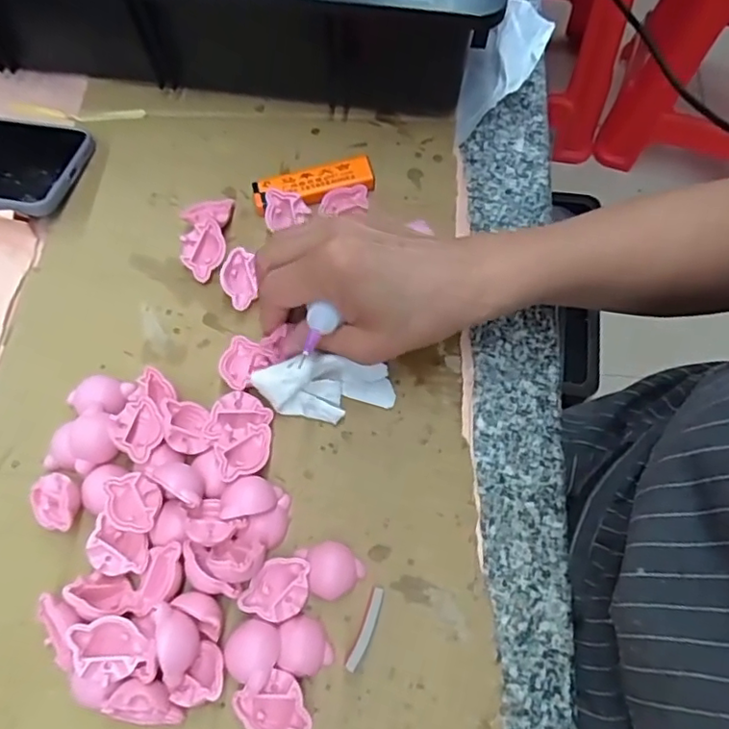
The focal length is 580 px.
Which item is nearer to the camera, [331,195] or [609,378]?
[331,195]

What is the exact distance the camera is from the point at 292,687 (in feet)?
0.91

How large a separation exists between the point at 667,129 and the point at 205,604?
4.466ft

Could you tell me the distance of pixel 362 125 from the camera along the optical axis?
41.6 cm

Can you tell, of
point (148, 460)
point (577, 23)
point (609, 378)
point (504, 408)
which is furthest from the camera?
point (577, 23)

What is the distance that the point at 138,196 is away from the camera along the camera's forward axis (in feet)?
1.30

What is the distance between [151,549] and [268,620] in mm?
73

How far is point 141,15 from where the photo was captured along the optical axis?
35.9 centimetres

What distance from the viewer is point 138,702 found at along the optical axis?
0.874ft

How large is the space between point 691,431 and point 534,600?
0.399 feet

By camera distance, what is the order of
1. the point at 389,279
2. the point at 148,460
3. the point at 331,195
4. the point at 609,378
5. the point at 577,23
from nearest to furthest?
the point at 389,279
the point at 148,460
the point at 331,195
the point at 609,378
the point at 577,23

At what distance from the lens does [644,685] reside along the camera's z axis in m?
0.23

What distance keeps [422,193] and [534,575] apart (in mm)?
248

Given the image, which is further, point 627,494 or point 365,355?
point 627,494

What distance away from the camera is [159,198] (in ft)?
1.30

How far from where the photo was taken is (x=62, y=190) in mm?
382

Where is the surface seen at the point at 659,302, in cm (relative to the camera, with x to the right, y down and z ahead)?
(17.6, -3.7, 35.4)

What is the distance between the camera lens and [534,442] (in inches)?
13.28

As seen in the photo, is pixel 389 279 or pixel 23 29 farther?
pixel 23 29

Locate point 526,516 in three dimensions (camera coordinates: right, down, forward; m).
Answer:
(0.088, 0.083, 0.322)

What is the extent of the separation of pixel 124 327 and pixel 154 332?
0.02 m

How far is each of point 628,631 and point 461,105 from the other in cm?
34.9

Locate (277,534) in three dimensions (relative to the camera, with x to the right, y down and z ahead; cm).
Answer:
(-4.6, 9.0, 30.8)
